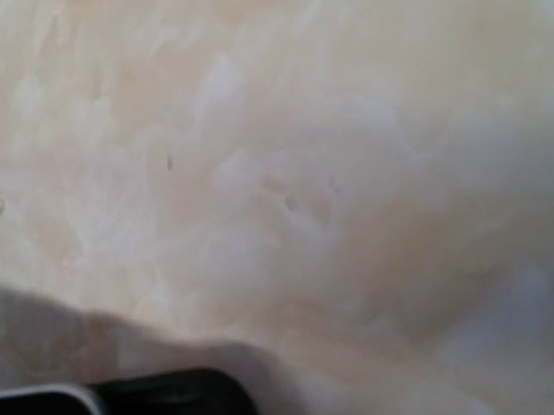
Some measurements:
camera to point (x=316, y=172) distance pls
12.2cm
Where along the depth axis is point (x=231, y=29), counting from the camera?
13.7cm
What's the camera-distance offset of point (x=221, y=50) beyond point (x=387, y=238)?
2.5cm
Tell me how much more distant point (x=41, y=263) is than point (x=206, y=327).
3.3cm
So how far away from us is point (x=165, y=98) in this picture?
14.5cm
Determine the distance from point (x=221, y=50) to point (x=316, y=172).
4.1cm
